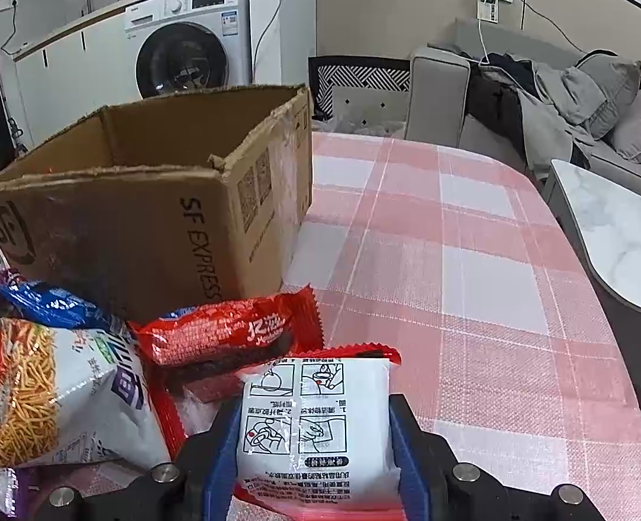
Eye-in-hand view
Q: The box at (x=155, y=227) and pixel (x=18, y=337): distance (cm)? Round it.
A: ~9 cm
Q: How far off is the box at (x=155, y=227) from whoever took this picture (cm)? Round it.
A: ~16 cm
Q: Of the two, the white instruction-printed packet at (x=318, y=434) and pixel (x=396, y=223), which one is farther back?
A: Pixel (x=396, y=223)
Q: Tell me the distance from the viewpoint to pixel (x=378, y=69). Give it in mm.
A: ~1959 mm
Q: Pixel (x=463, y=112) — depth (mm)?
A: ~1218 mm
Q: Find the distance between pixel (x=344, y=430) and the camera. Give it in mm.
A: ~94 mm
